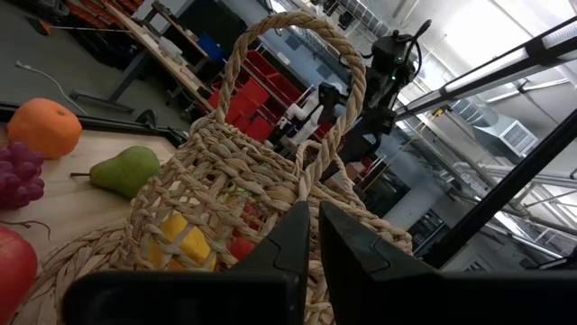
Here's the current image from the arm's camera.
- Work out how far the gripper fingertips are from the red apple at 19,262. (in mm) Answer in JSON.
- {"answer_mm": 226}
